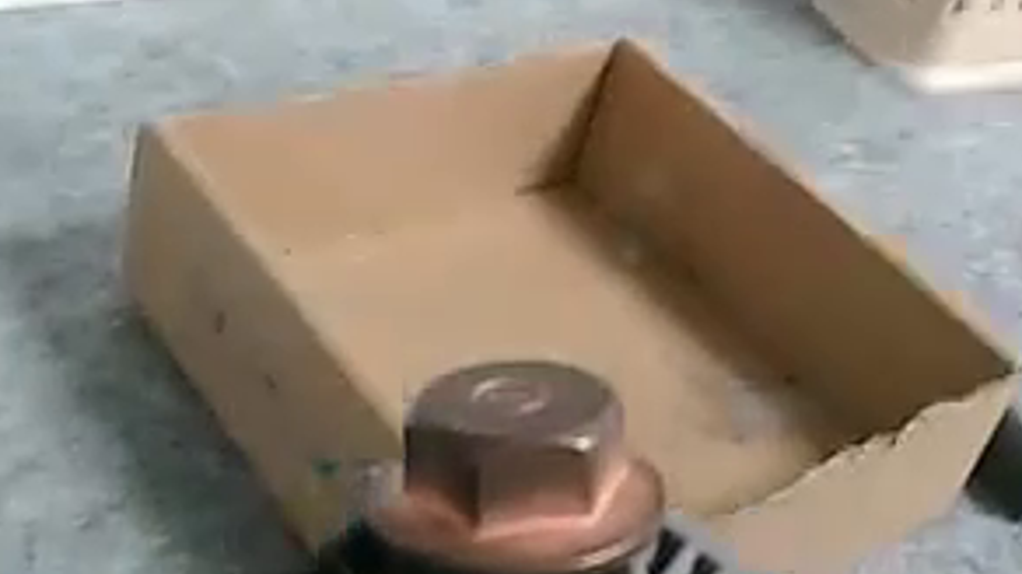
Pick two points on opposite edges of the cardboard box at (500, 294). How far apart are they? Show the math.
True size ≈ 20.7 cm
Edges: (128, 261), (996, 339)
Apparent size = sqrt((996 - 128)^2 + (339 - 261)^2) = 871 px
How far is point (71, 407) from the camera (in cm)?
35.5
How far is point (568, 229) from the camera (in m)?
0.45
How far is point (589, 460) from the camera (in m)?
0.11
